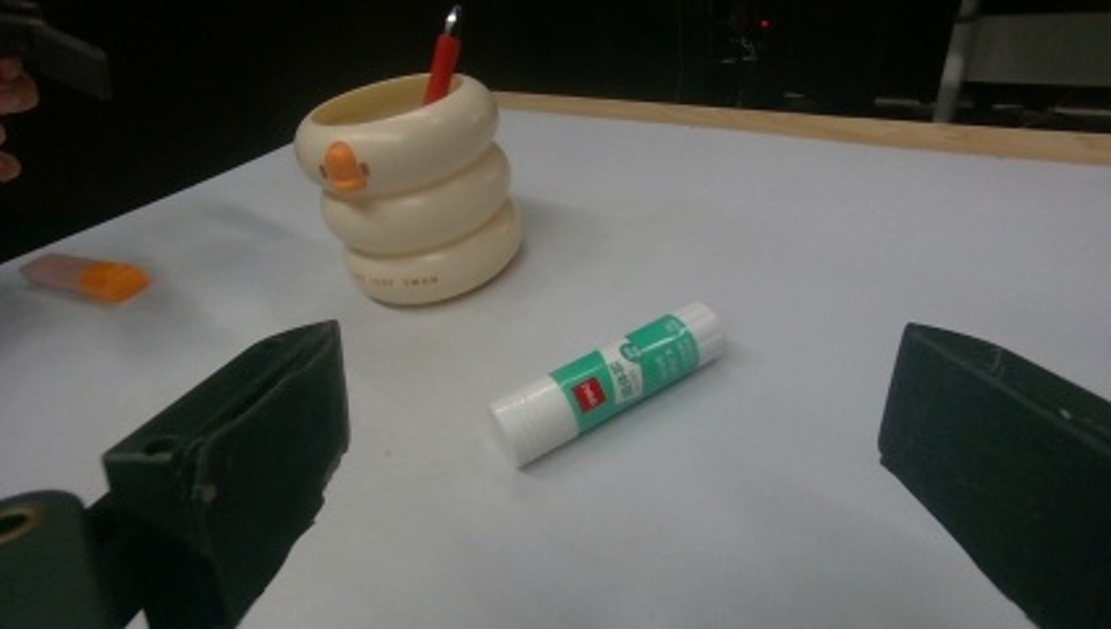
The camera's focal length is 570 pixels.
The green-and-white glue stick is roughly 2.3 centimeters across.
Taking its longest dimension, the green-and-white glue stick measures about 9.5 centimeters.
